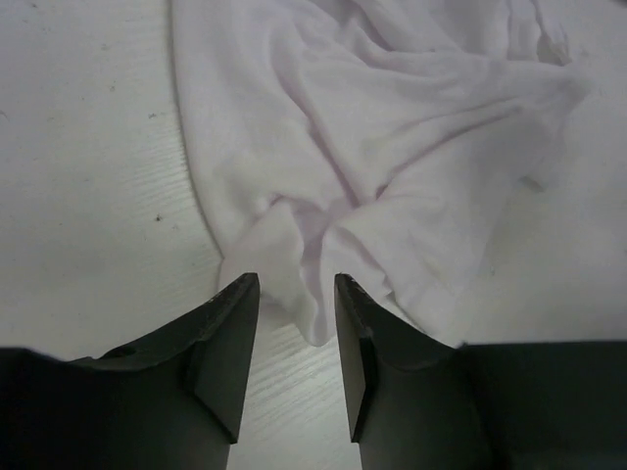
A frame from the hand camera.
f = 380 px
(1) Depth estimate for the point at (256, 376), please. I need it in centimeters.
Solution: That's 18.8 centimeters.
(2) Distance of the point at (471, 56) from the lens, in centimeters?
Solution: 26.2 centimeters, roughly.
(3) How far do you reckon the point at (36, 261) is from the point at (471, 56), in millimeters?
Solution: I get 285 millimeters.
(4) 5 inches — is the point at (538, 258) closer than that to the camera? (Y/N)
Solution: N.
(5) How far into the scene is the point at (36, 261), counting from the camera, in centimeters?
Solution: That's 15.6 centimeters.
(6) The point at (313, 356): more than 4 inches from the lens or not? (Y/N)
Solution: Y.
